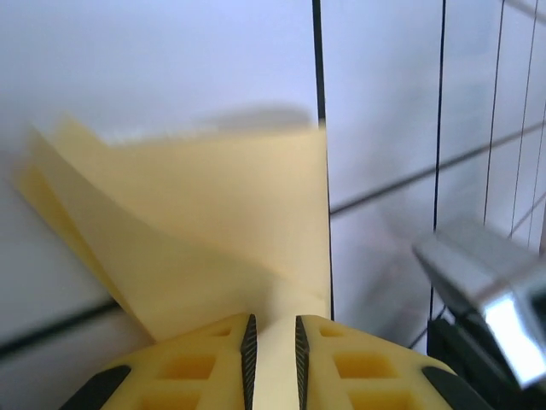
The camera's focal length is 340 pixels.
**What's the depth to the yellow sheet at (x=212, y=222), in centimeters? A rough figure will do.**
9cm.

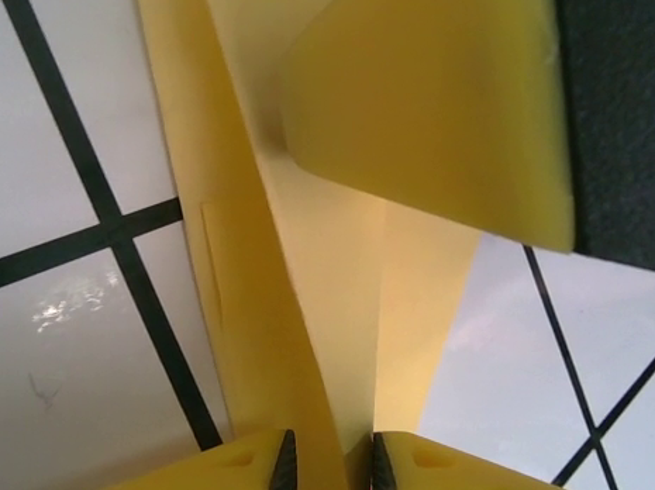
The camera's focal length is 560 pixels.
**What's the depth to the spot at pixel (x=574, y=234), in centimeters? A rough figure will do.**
5cm.

